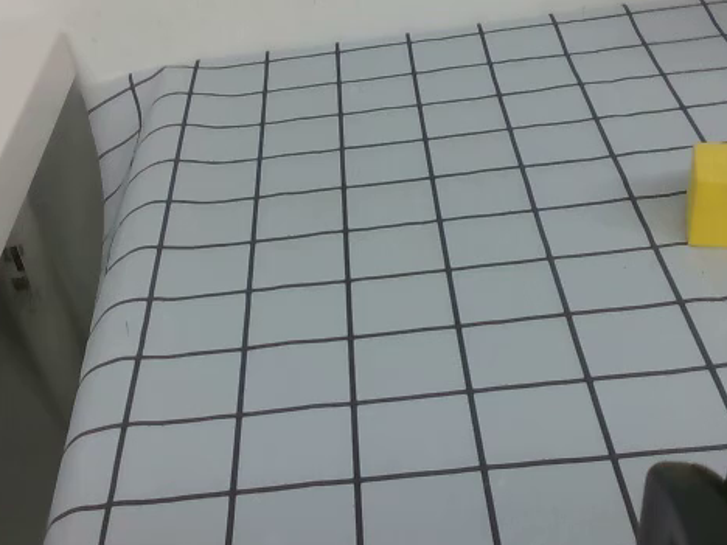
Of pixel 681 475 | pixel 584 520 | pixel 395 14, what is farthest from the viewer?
pixel 395 14

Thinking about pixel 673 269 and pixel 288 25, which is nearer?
pixel 673 269

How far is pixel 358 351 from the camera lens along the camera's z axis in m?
0.45

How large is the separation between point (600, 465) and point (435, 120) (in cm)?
29.3

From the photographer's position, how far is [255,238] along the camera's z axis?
0.53 metres

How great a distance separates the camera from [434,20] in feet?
2.33

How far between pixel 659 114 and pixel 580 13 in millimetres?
157

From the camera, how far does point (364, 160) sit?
58.0 cm

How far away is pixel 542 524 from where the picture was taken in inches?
14.20

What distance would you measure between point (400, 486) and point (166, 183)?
0.923 feet

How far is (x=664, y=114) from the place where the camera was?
0.58 meters

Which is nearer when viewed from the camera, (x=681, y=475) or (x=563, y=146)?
(x=681, y=475)

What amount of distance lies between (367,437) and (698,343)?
0.509 ft

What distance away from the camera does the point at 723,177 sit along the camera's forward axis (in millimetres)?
459

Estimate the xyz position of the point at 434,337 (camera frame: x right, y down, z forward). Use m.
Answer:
(0.034, 0.031, 0.448)

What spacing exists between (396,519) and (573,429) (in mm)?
85

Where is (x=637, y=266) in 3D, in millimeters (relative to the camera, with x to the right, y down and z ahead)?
(137, -3, 475)

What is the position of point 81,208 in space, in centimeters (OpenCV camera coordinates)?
(-22.0, -5.0, 74.0)

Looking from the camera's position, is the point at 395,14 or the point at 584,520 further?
the point at 395,14

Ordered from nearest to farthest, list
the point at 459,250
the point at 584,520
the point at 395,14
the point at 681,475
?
1. the point at 681,475
2. the point at 584,520
3. the point at 459,250
4. the point at 395,14

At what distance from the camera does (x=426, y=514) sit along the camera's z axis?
0.37m

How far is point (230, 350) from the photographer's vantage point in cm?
45.6

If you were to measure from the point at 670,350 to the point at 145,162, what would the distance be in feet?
1.14
